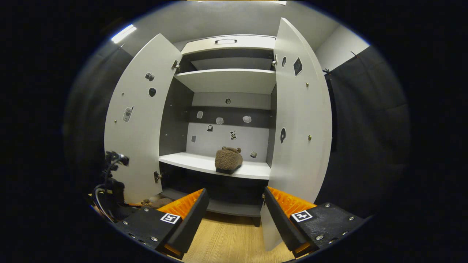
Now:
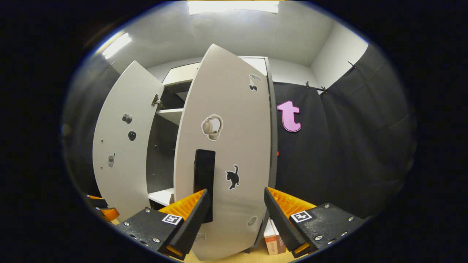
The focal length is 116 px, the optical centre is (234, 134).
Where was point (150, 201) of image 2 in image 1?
[159, 163]
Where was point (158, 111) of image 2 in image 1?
[176, 74]
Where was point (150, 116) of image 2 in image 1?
[169, 77]
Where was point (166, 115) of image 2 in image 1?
[184, 77]
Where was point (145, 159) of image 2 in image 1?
[160, 117]
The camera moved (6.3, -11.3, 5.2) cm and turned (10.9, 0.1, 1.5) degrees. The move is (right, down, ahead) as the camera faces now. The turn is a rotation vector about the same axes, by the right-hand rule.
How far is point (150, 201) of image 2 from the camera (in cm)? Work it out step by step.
Match in image 1: (159, 163)
Lens distortion: too large to triangulate
Depth ≈ 35.0 cm
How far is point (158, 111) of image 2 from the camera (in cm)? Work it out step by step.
Match in image 1: (176, 74)
Lens distortion: too large to triangulate
Depth ≈ 45.0 cm
